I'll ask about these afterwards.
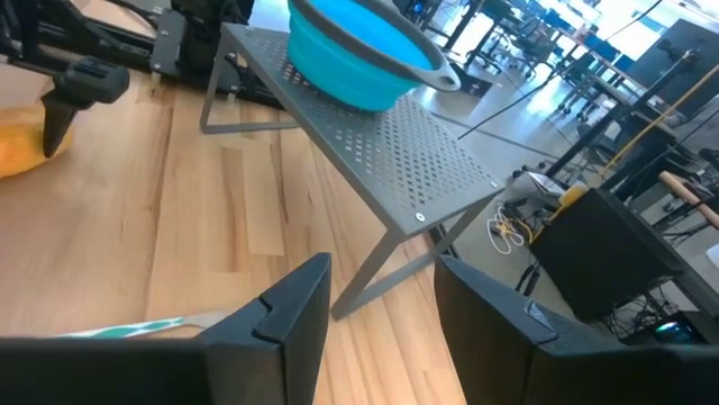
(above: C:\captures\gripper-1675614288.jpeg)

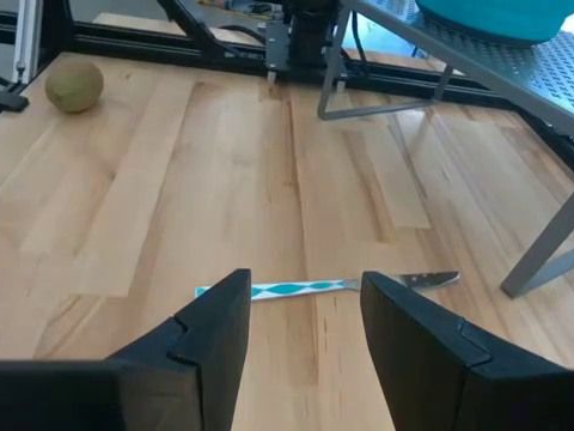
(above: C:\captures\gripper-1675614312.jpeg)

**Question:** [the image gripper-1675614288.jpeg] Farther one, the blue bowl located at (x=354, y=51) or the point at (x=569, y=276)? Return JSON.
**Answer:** {"result": "point at (x=569, y=276)"}

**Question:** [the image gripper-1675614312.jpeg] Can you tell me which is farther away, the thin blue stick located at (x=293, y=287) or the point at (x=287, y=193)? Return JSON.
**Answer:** {"result": "point at (x=287, y=193)"}

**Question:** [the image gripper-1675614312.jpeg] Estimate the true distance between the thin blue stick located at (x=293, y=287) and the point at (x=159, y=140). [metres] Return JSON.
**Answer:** {"result_m": 0.24}

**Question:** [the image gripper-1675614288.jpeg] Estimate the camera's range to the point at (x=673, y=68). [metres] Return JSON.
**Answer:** {"result_m": 2.05}

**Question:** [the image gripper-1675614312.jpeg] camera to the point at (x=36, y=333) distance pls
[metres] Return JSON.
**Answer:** {"result_m": 0.25}

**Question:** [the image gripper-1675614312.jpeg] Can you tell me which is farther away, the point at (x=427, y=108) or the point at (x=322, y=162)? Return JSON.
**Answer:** {"result": "point at (x=427, y=108)"}

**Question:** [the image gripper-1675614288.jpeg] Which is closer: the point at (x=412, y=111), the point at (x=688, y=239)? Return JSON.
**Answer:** {"result": "point at (x=412, y=111)"}

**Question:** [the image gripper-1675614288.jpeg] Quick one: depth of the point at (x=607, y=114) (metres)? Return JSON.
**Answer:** {"result_m": 2.63}

